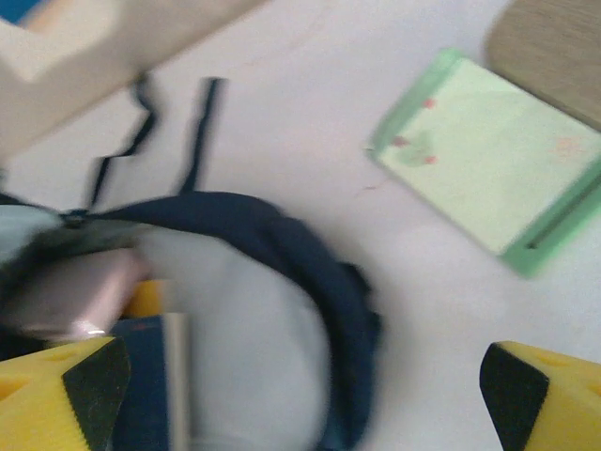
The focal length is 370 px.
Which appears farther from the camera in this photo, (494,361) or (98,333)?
(98,333)

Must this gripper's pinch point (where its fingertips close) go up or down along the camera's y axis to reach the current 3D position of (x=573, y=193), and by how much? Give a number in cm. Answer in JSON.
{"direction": "up", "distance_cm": 5.3}

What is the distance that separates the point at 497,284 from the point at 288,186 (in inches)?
7.24

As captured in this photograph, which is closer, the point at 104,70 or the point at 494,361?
the point at 494,361

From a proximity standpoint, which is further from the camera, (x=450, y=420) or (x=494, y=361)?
(x=450, y=420)

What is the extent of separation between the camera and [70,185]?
52.7cm

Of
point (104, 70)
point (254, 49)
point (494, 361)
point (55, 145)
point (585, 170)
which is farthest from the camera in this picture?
point (55, 145)

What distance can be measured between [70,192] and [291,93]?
37.2 centimetres

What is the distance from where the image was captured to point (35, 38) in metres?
0.408

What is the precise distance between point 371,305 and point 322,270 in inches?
2.12

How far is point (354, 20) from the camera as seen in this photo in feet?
1.071

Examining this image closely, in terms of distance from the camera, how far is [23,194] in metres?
0.599

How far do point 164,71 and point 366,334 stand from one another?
1.304ft

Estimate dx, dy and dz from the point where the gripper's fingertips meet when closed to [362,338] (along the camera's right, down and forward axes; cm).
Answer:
(4.1, 4.1, 15.0)

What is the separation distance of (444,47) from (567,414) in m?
0.282

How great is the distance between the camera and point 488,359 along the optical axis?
92 mm

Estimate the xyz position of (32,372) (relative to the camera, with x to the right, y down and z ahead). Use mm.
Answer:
(-52, 29, 72)

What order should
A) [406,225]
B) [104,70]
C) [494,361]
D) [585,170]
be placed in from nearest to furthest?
1. [494,361]
2. [585,170]
3. [406,225]
4. [104,70]

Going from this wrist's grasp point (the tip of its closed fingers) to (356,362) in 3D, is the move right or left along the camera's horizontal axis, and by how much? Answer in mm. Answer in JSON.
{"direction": "right", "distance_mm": 37}

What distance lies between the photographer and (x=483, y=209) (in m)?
0.239

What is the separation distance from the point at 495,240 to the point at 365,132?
132 mm

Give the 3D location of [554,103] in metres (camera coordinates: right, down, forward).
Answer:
(0.154, -0.073, 0.220)

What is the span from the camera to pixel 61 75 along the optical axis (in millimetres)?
466

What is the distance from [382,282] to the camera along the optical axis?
0.278m

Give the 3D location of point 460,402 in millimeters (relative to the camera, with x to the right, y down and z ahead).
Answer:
(106, 116, 240)

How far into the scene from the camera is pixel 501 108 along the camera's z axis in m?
0.238

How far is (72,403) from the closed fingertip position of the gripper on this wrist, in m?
0.051
